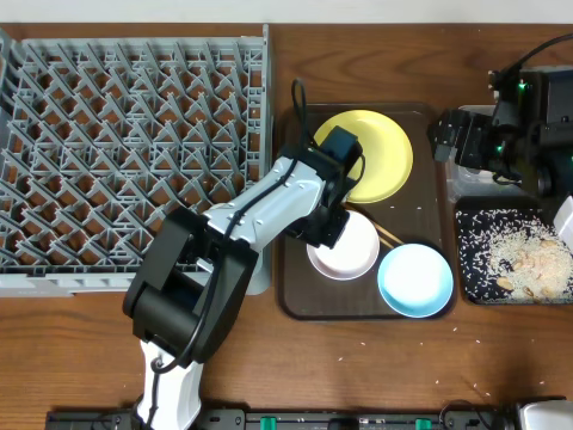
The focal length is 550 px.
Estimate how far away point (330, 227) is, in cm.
82.8
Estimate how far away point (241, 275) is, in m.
0.480
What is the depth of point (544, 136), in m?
0.563
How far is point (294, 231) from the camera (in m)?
0.837
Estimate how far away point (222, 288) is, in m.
0.485
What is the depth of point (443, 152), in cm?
69.8
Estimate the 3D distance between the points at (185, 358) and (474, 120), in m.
0.435
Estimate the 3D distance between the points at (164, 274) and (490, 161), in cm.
41.1
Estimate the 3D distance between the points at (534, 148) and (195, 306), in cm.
39.5
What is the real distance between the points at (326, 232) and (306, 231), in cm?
3.1
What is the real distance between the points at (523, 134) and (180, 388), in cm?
48.2
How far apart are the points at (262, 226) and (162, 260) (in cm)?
10.1
